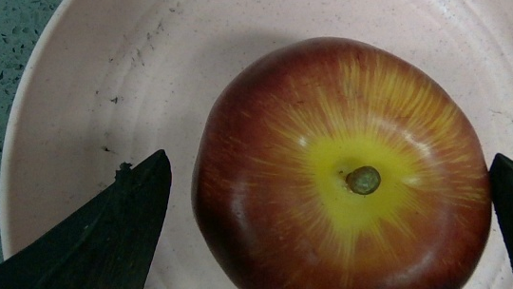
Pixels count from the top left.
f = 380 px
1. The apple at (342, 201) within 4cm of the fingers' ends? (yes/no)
Yes
